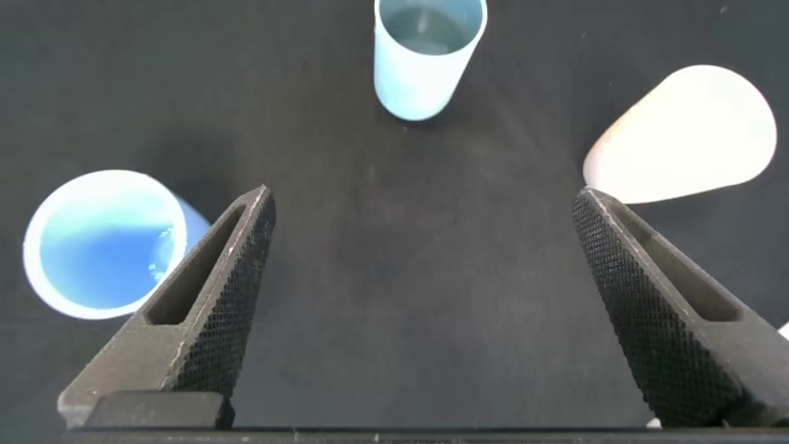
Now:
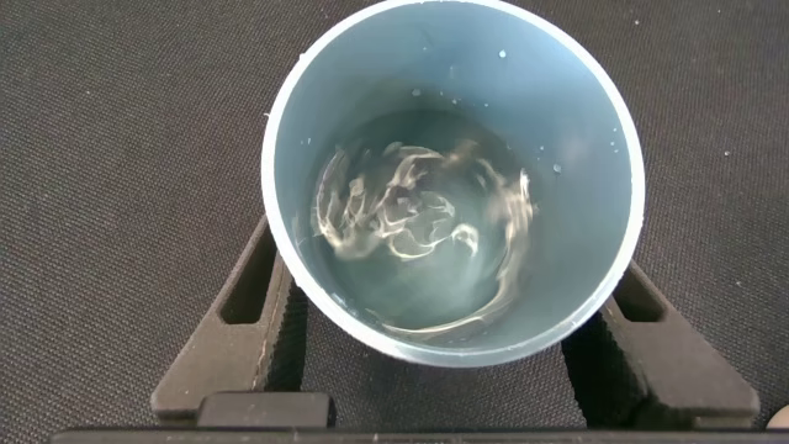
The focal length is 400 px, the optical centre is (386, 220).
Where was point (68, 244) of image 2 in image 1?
[260, 80]
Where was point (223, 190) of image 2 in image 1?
[332, 55]
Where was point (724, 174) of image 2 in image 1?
[575, 48]
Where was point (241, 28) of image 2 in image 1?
out of view
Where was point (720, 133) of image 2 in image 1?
[576, 28]
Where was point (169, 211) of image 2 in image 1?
[307, 65]
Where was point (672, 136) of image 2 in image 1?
[551, 29]
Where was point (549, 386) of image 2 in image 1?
[486, 140]
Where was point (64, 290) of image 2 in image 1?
[262, 101]
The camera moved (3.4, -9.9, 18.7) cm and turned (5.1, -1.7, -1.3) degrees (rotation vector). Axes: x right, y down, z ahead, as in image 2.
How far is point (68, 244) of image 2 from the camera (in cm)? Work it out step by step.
Same point in image 1: (260, 80)
Lens distortion: small
Corrected for the turn = (260, 80) rotated by (-5.1, 1.7, 1.3) degrees = (279, 117)
Disparity in x = 279 - 68 = 211 px
Pixels from centre = 279 - 386 = -107 px
Depth = (focal length * move right - pixels from centre * move ahead) / disparity = (400 * 3.4 - (-107) * 18.7) / 211 = (1360 - (-2000.9)) / 211 = 3360.9 / 211 = 15.9 cm
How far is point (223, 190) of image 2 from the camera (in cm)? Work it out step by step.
Same point in image 1: (332, 55)
Lens distortion: small
Corrected for the turn = (332, 55) rotated by (-5.1, 1.7, 1.3) degrees = (349, 95)
Disparity in x = 349 - 223 = 126 px
Pixels from centre = 349 - 386 = -37 px
Depth = (focal length * move right - pixels from centre * move ahead) / disparity = (400 * 3.4 - (-37) * 18.7) / 126 = (1360 - (-691.9)) / 126 = 2051.9 / 126 = 16.3 cm
